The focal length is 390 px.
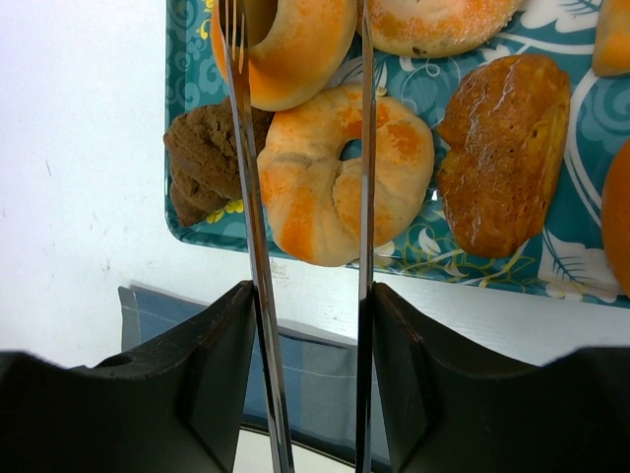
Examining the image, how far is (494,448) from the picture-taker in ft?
0.167

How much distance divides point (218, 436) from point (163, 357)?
0.101 feet

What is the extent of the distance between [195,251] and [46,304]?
23.7 centimetres

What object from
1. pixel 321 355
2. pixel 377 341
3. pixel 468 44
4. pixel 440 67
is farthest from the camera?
pixel 321 355

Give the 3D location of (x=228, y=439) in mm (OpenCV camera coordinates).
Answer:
(-22, 56, 104)

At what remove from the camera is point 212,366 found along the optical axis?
0.292 ft

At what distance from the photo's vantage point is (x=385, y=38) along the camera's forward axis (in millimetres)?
208

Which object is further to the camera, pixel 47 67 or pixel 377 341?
pixel 47 67

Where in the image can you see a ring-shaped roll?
(345,172)

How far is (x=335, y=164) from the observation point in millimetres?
221

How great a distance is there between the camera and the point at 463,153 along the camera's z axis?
0.205 m

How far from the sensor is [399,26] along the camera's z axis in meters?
0.200

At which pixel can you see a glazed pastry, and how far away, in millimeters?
[502,148], 181 millimeters

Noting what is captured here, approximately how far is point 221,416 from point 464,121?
180mm

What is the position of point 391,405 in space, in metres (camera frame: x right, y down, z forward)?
(0.022, 0.047, 0.106)

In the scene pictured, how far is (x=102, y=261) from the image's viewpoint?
38.0 centimetres

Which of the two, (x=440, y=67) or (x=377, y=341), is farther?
(x=440, y=67)

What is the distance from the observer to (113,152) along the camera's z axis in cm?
36.0

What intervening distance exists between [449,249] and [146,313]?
26.9cm
